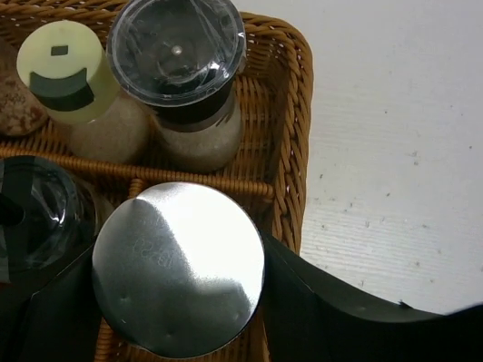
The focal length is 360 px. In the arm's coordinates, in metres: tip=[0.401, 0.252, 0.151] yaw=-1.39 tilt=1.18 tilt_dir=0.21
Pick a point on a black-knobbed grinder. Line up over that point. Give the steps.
Black-knobbed grinder: at (10, 215)
Spot straight below the gripper: (182, 241)
Offset right in the image ≈ -0.074 m
Offset up in the image ≈ 0.012 m
Image right, in the arm's axes = (cos(yaw), sin(yaw)) = (cos(-1.39), sin(-1.39)) = (0.180, -0.984)
Image up, in the arm's axes = (-sin(yaw), cos(yaw)) = (0.984, 0.180)
Move = offset right * image right + offset up * image up = -0.074 * (0.180, -0.984) + 0.012 * (0.984, 0.180) = (-0.002, 0.075) m
New position = tip + move = (0.401, 0.252) + (-0.002, 0.075) = (0.399, 0.327) m
Length of the move = sqrt((-0.002)^2 + 0.075^2) = 0.075 m
Lined up already (within 0.02 m)? 0.075 >= 0.02, so no
